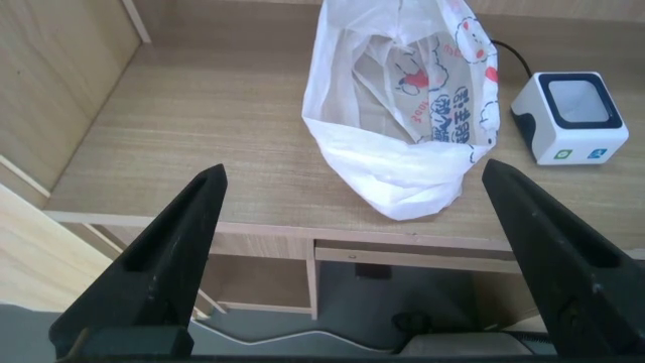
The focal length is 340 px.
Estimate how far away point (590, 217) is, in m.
0.393
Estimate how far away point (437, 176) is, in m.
0.357
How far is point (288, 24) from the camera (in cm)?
59.1
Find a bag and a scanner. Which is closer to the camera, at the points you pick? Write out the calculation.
Bag: at (404, 120), depth ≈ 45.6 cm
Scanner: at (566, 115), depth ≈ 40.2 cm
Depths: 40.2 < 45.6
Closer: scanner
